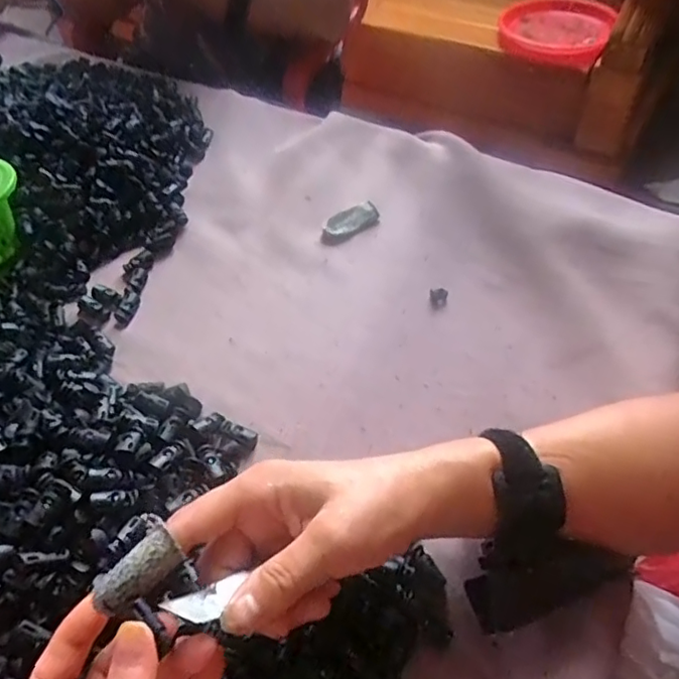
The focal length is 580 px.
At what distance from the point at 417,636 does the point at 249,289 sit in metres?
0.312

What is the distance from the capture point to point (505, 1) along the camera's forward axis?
1.366 metres

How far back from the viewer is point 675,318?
0.465 metres

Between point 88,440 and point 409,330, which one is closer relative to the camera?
point 88,440

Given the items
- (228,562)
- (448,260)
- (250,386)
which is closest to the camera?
(228,562)

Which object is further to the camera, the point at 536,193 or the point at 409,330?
the point at 536,193

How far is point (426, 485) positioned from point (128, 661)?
15.1cm

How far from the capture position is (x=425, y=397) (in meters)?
0.434

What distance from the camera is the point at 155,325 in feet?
1.587

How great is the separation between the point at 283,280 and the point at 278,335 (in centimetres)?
6.6

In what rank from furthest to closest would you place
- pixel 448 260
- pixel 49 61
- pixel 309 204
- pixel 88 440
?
pixel 49 61 → pixel 309 204 → pixel 448 260 → pixel 88 440

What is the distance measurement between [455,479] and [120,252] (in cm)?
39.3

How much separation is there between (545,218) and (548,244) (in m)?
0.028

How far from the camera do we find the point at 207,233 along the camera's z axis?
0.564 metres

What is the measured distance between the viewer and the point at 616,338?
451 millimetres

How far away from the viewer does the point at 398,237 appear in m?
0.544

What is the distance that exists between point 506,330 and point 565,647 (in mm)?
229

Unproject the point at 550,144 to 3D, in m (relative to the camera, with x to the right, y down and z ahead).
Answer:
(0.535, -0.494, 1.461)

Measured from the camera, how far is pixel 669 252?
494mm

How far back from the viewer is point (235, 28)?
0.820m

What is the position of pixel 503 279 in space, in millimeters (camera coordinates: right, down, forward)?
(141, -52, 498)

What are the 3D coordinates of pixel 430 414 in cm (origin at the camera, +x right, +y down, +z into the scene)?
(6.7, 5.5, 42.3)

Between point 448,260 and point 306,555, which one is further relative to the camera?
point 448,260
